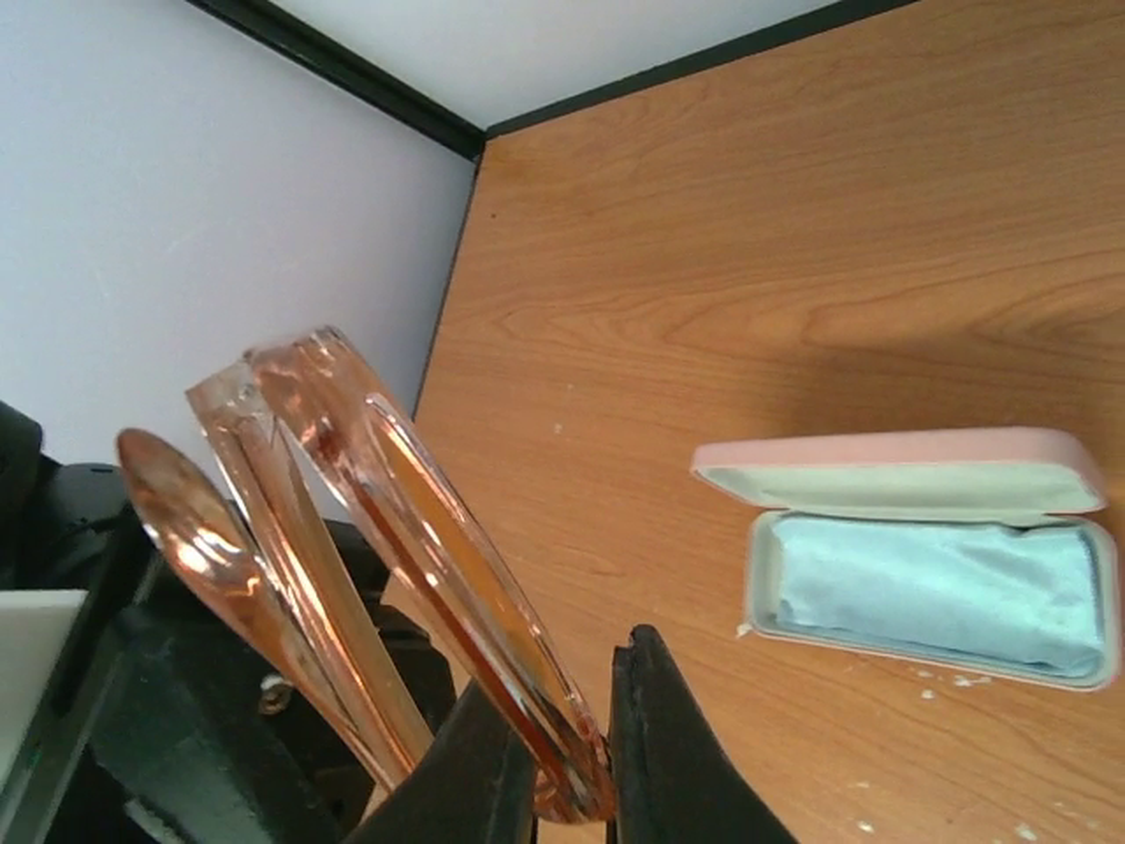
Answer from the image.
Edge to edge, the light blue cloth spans 2.3 in.
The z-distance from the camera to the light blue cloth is 11.8 in.
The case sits 10.1 in from the camera.
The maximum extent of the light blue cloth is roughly 5.5 in.
